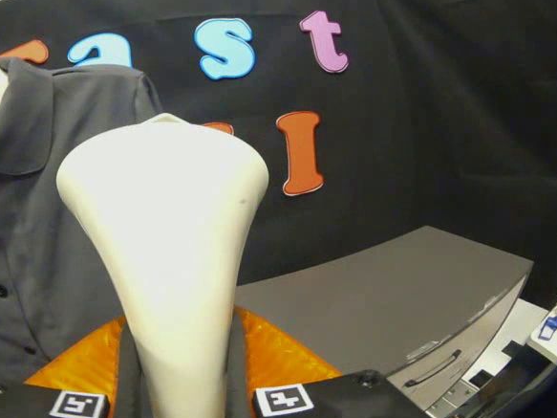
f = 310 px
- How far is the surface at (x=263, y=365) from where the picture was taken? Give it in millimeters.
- around 94 mm
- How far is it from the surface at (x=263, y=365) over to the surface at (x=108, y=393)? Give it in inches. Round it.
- around 2 in
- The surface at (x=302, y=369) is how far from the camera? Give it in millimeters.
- around 92 mm
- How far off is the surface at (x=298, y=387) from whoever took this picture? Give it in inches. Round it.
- around 3 in
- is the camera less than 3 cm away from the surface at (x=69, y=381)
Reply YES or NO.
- NO
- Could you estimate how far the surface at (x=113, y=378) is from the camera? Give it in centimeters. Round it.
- around 7 cm
